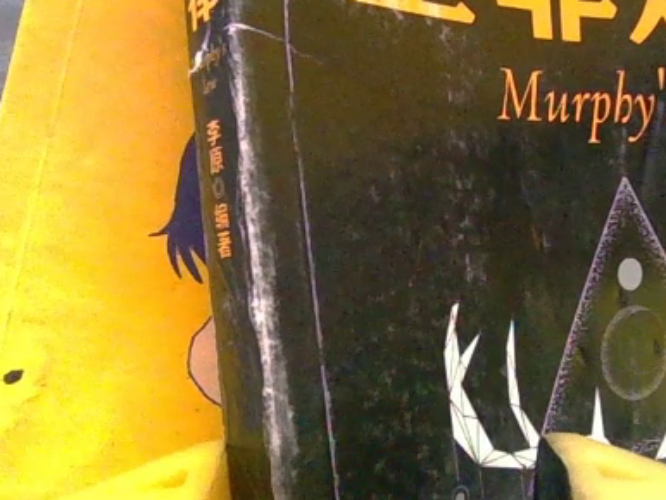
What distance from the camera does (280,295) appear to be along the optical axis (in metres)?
0.088

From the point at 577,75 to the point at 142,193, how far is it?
7.6 centimetres

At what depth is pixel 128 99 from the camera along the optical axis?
4.49 inches

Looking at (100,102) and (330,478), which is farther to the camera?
(100,102)

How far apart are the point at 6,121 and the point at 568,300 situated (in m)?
0.095

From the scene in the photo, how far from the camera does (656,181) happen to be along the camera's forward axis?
11.8 cm

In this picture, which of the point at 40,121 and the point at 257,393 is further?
the point at 40,121

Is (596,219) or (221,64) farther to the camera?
(596,219)

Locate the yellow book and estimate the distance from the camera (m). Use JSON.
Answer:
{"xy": [83, 238], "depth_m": 0.113}

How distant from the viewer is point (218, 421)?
119 mm

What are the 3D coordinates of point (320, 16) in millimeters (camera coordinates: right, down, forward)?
(-2, -32, 92)

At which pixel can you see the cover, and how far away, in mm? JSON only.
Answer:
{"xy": [582, 150], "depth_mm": 112}

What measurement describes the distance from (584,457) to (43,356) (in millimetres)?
83

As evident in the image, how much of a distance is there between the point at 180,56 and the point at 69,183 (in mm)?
28

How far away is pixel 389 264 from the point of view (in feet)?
0.320

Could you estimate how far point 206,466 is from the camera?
8.5 centimetres

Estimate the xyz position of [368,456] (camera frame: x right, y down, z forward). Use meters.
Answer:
(0.005, 0.028, 0.095)

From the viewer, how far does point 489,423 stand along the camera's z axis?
106 mm

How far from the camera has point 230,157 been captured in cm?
8.8
